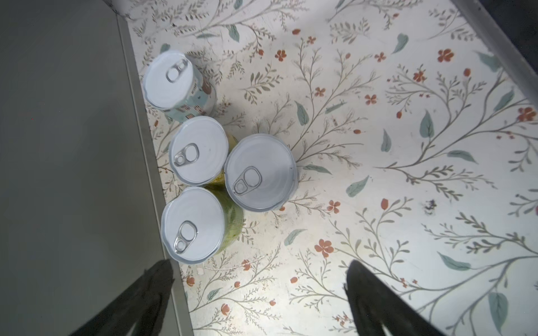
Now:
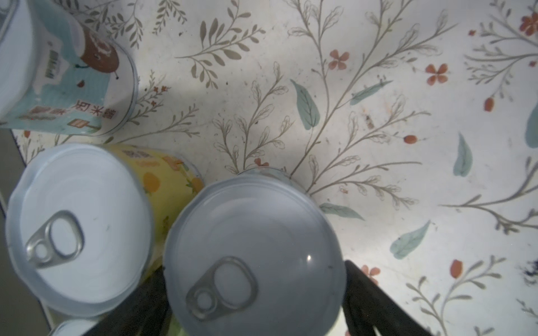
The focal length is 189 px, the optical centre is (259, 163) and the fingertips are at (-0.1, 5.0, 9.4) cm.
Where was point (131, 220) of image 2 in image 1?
[219, 147]
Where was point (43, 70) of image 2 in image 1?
[191, 90]
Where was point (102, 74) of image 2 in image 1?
[206, 94]
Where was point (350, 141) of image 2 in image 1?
[324, 131]
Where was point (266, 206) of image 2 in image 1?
[268, 147]
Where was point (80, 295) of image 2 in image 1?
[192, 179]
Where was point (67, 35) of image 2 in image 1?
[199, 78]
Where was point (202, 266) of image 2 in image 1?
[240, 171]
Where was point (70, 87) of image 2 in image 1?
[196, 98]
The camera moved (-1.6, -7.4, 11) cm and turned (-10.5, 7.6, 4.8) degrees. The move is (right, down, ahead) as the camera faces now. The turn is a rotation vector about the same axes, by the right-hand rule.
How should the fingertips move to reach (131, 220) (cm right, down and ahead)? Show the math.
In image 1: (219, 147)
Lens distortion: small
With the camera's turn undone = (219, 147) rotated by (10.5, -7.6, -4.8) degrees = (187, 115)
Parallax in y = 115 - 220 = -105 px
Pixels from centre = 115 - 163 = -48 px
Depth = (focal length · move down - pixels from centre · move ahead) / parallax = (189 · (-7.4) - (-48) · 11) / (-105) = (-1398.6 - (-528)) / (-105) = -870.6 / (-105) = 8.3 cm
Right of the camera ≈ -5.6 cm
Down from the camera ≈ 2.3 cm
Offset = (right, down, depth) - fingertips = (-5.6, 2.3, 8.3) - (-0.1, 5.0, 9.4) = (-5.5, -2.7, -1.1) cm
Between the fingers? no
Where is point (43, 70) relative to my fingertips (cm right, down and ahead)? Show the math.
In image 1: (191, 90)
Lens distortion: small
With the camera's turn undone = (191, 90) rotated by (10.5, -7.6, -4.8) degrees = (144, 48)
Parallax in x = 144 - 43 = 101 px
Pixels from centre = 144 - 259 = -115 px
Depth = (focal length · move right - pixels from centre · move ahead) / parallax = (189 · (-1.6) - (-115) · 11) / 101 = (-302.4 - (-1265)) / 101 = 962.6 / 101 = 9.5 cm
Right of the camera ≈ -10.9 cm
Down from the camera ≈ -4.4 cm
Offset = (right, down, depth) - fingertips = (-10.9, -4.4, 9.5) - (-0.1, 5.0, 9.4) = (-10.8, -9.4, 0.1) cm
Between the fingers? no
